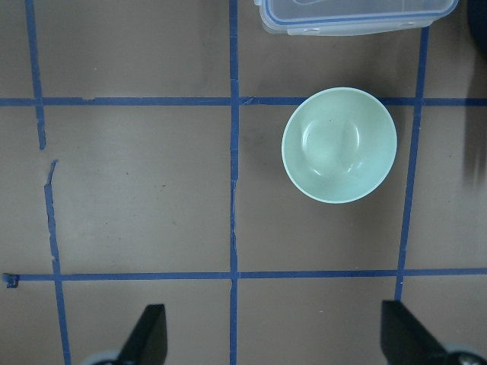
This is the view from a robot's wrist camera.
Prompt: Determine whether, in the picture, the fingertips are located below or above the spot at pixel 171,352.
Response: Above.

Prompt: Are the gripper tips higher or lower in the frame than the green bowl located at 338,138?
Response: Lower.

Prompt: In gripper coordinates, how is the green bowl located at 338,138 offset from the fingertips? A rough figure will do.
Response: Right 0.11 m / up 0.08 m / forward 0.31 m.

